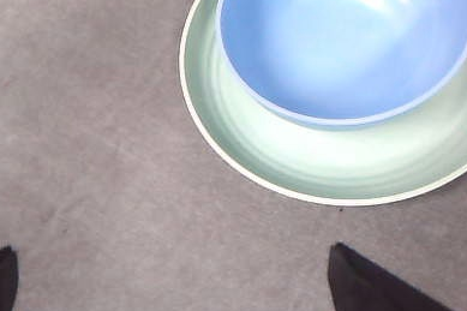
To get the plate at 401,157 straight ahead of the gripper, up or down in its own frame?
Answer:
Down
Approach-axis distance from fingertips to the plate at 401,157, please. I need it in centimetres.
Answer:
18.3 centimetres
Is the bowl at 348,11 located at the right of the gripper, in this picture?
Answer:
Yes
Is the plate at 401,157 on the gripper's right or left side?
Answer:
Right
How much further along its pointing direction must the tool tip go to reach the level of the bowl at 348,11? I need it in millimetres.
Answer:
259 millimetres
